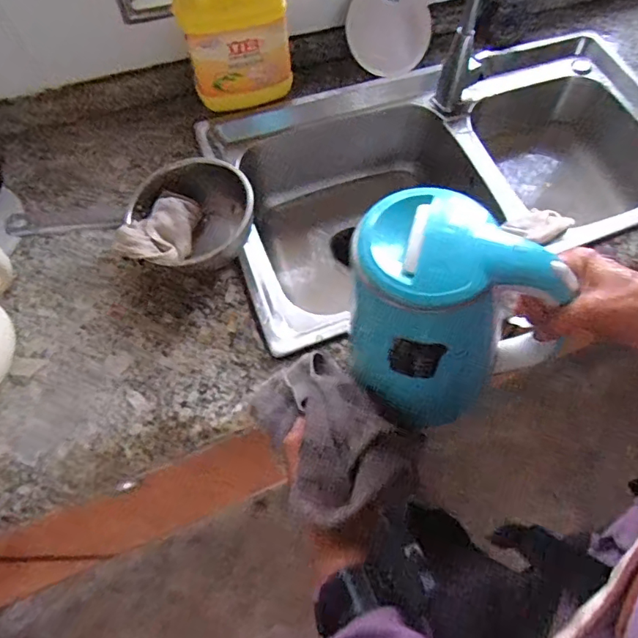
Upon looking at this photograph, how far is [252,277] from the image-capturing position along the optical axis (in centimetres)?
65.7

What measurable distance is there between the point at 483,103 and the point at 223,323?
614 millimetres

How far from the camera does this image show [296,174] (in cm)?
89.5

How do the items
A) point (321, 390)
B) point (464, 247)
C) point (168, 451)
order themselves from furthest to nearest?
1. point (168, 451)
2. point (321, 390)
3. point (464, 247)

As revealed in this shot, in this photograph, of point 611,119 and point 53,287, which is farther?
point 611,119

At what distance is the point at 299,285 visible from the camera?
93.7 cm

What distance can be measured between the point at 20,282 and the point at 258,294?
303 millimetres

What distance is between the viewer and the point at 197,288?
0.667 m

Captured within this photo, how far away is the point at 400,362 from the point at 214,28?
1.768 feet

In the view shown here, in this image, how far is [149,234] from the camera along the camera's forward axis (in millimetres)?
636

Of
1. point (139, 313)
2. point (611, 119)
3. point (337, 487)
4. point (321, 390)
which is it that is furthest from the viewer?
point (611, 119)

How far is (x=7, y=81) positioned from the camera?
2.469 ft

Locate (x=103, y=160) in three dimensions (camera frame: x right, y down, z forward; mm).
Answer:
(-317, -241, 764)

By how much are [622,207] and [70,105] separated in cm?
94.3

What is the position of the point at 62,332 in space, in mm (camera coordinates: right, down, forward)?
(-308, 11, 656)

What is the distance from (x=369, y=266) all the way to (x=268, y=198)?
56.8 cm

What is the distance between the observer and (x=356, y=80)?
825 millimetres

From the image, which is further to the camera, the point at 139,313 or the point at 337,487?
the point at 139,313

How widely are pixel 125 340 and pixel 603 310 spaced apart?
0.529 metres

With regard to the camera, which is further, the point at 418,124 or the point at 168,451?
the point at 418,124

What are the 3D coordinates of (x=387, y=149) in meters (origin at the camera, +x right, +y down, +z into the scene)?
(0.129, -0.321, 0.905)

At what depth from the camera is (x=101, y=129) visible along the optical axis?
0.780 m

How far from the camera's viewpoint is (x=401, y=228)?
1.309ft
